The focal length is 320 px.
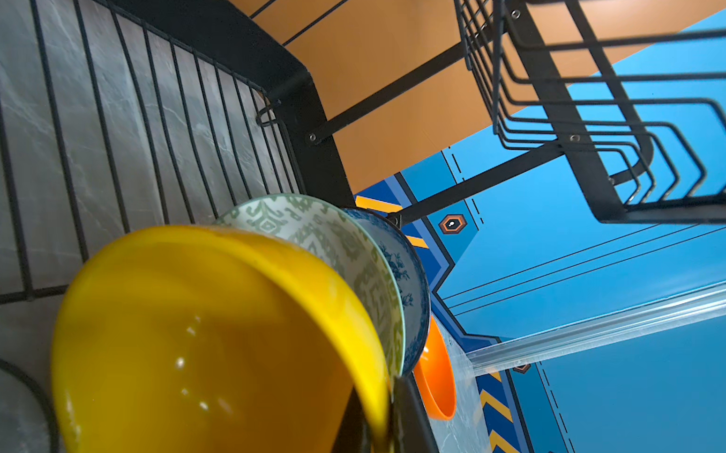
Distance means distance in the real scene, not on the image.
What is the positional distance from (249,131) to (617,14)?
39.5cm

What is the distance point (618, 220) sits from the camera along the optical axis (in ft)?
0.613

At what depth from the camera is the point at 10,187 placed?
0.139 meters

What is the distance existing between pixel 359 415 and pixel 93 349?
3.48 inches

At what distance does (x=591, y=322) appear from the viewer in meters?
0.709

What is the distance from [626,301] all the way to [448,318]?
0.388 meters

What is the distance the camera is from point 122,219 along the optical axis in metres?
0.173

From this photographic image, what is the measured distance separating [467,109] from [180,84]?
30.8 cm

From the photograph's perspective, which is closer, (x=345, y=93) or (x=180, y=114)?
(x=180, y=114)

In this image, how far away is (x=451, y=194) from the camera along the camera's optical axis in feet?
0.817

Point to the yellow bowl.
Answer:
[209, 355]

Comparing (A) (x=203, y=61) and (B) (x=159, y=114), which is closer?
(B) (x=159, y=114)

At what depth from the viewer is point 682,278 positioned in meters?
0.610

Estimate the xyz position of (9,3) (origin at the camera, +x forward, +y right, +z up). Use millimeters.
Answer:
(160, -171, 102)

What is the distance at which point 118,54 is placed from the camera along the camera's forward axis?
0.202m

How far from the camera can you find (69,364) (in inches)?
4.04

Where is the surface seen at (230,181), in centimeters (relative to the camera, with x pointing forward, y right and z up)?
(25.0, -10.1, 3.3)

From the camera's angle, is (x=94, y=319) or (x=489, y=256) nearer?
(x=94, y=319)
